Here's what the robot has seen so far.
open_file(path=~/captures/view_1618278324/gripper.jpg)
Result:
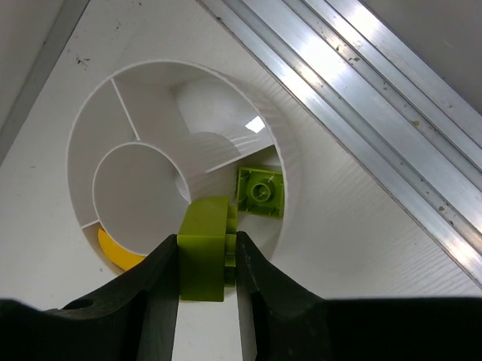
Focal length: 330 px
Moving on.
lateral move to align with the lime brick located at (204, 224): 0.002 m to the left
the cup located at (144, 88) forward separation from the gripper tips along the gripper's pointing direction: 0.101 m
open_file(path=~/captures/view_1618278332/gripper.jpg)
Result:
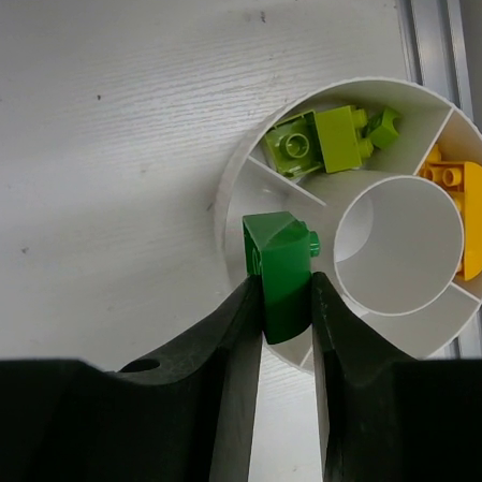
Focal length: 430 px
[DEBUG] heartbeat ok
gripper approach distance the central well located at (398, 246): 0.063 m
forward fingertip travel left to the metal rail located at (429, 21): 0.236 m
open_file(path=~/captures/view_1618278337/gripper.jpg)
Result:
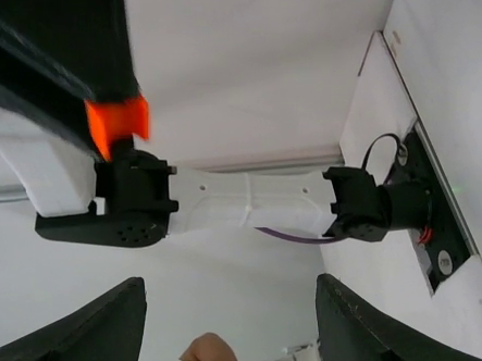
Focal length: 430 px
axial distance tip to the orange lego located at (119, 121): 0.026 m
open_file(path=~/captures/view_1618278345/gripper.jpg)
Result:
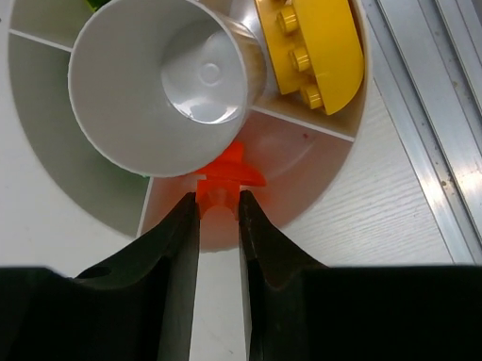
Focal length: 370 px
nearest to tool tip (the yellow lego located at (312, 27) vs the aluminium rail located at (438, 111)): the yellow lego
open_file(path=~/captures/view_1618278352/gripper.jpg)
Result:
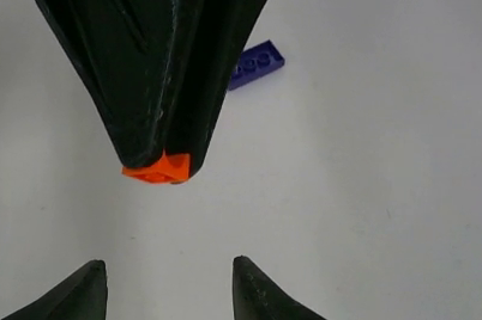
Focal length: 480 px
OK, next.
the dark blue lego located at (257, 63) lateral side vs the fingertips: right
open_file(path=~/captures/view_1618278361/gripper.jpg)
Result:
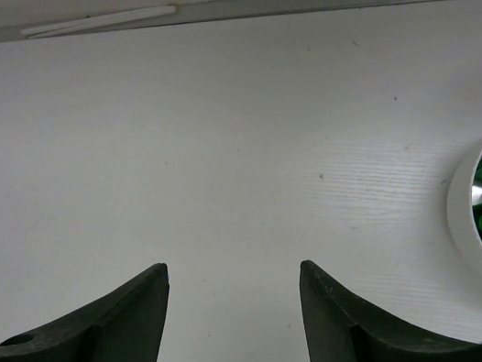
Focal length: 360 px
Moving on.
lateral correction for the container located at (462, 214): right
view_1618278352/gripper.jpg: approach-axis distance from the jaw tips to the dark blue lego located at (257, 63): 0.337 m
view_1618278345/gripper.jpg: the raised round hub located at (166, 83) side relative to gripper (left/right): left
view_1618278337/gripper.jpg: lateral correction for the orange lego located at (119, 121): 0.033 m to the left
